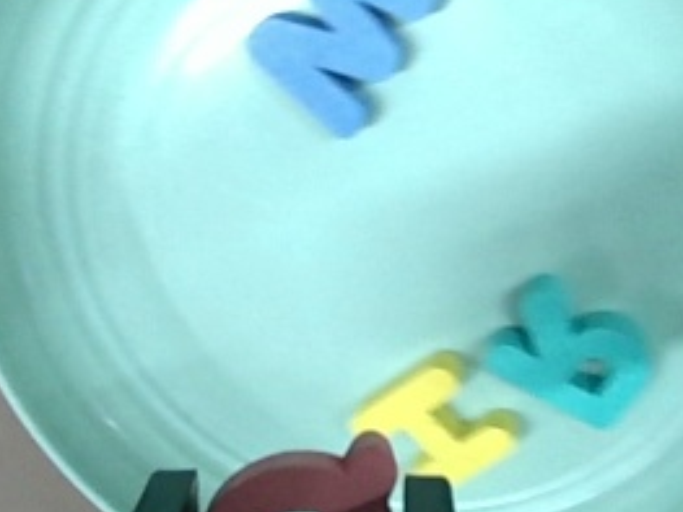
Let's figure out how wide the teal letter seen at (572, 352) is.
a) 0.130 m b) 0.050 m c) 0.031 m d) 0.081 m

c

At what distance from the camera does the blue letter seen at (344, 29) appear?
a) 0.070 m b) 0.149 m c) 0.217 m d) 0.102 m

c

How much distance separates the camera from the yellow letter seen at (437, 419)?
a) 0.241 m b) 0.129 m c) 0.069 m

a

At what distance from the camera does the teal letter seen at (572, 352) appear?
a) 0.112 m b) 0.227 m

b

